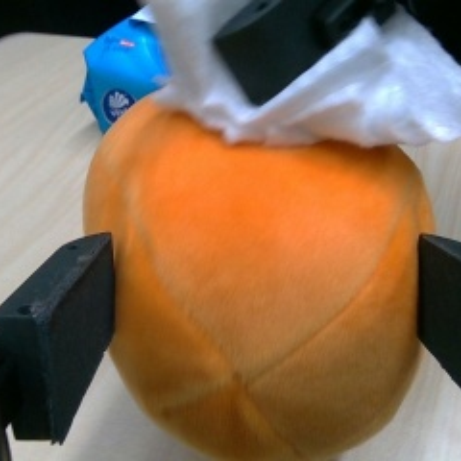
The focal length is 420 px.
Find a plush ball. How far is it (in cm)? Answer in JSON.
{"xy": [264, 346], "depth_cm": 7.7}
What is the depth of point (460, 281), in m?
0.079
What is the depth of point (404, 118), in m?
0.089
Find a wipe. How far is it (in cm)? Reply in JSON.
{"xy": [387, 91], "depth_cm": 8.9}
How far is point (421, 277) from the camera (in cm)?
9.0
